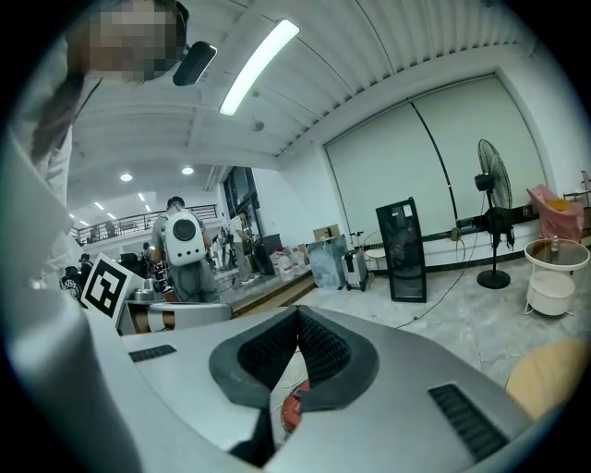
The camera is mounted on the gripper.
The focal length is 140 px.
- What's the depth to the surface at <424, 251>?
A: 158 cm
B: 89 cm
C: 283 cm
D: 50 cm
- A
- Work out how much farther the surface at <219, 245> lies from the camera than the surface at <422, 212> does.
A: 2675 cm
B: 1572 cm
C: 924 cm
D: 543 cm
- D
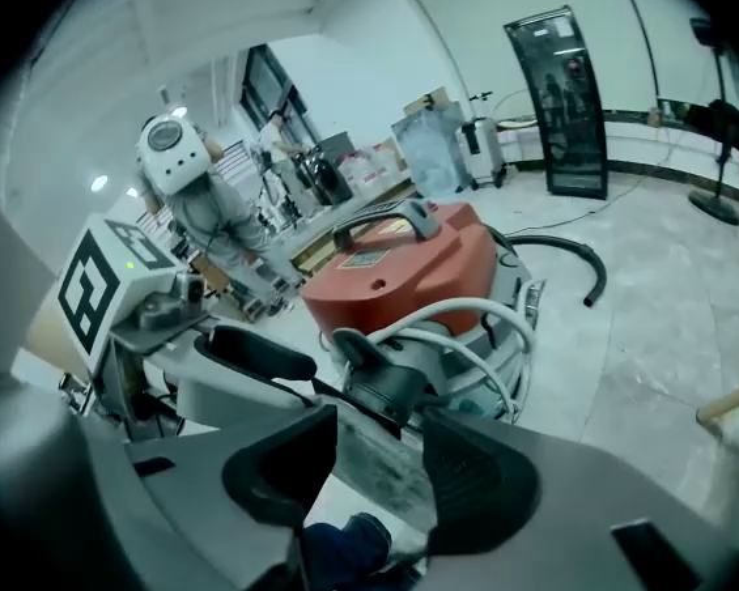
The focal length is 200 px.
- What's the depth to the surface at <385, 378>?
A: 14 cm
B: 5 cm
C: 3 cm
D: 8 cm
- A
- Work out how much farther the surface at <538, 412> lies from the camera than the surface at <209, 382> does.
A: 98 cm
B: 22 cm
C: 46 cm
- B
